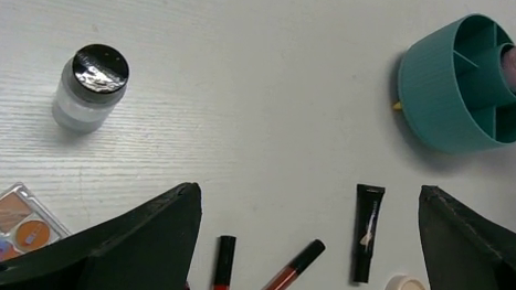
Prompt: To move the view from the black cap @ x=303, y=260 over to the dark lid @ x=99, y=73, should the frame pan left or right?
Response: left

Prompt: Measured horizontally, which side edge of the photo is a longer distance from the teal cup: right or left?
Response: left

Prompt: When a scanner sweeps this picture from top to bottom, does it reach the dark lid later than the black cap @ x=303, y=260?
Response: no

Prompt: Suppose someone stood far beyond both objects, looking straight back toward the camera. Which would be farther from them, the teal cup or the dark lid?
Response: the dark lid

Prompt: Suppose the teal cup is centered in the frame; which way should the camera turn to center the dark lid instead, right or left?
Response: left

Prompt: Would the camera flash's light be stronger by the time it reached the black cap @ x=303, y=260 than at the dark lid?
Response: no

